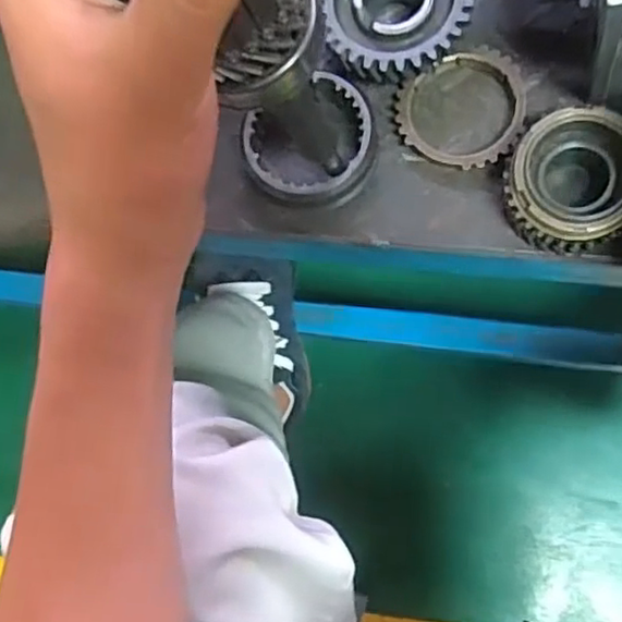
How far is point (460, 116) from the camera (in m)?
0.353
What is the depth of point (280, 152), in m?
0.353
